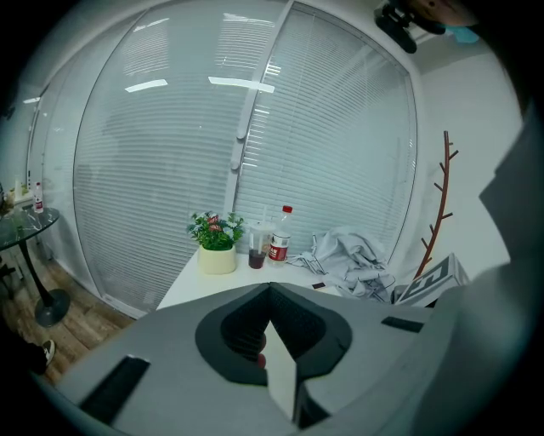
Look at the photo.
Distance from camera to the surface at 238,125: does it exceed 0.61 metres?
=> No
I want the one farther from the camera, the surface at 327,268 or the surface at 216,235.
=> surface at 327,268
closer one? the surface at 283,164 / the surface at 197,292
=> surface at 197,292
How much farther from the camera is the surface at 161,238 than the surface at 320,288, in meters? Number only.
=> 0.17
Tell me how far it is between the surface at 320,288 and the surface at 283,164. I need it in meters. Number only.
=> 0.42
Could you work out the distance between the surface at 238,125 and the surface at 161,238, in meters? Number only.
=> 0.55
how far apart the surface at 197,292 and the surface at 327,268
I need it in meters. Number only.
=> 0.42
